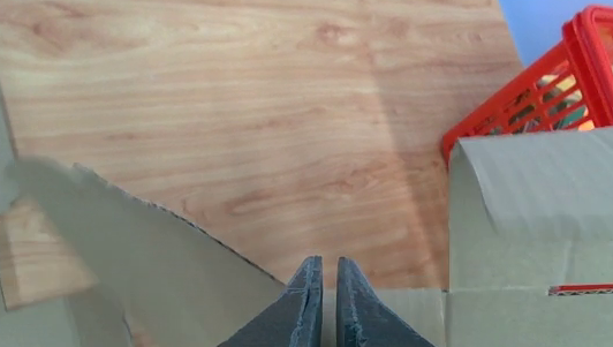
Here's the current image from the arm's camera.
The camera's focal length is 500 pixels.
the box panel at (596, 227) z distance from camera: 4.9 inches
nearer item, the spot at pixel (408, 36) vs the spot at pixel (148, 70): the spot at pixel (148, 70)
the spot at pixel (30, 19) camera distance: 17.9 inches
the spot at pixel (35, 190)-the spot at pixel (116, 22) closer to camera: the spot at pixel (35, 190)
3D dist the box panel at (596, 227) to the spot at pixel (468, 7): 28.6 inches
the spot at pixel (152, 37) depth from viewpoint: 19.9 inches
